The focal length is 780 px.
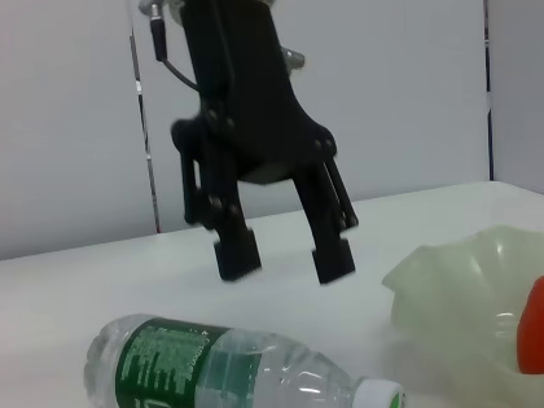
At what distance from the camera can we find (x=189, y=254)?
77.1 cm

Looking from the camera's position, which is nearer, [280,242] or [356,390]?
[356,390]

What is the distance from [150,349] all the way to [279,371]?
0.242 ft

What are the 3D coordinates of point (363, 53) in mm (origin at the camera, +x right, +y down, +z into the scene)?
(105, -173, 893)

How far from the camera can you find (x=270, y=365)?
390 millimetres

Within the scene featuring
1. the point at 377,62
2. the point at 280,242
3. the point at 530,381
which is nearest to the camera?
the point at 530,381

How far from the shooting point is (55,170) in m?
0.850

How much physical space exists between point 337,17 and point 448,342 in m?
0.557

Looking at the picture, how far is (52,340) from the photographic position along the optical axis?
59.1cm

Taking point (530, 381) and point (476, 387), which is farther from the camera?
point (476, 387)

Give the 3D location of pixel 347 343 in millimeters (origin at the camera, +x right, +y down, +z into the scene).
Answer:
(51, 95, 531)

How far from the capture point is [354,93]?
90.2cm

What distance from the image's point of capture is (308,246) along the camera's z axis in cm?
75.8

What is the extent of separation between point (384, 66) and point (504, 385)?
57.5 centimetres

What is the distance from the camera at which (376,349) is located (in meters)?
0.517

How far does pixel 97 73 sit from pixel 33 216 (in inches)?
6.62

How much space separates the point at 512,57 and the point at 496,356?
496 millimetres

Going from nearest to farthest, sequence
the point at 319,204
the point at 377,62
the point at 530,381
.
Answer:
the point at 530,381
the point at 319,204
the point at 377,62

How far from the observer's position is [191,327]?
43.0 centimetres

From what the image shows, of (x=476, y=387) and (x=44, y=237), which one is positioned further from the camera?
(x=44, y=237)

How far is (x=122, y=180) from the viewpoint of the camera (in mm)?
870

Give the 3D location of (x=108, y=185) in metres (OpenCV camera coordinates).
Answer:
(-0.179, -0.020, 0.868)

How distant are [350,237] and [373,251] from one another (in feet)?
0.183
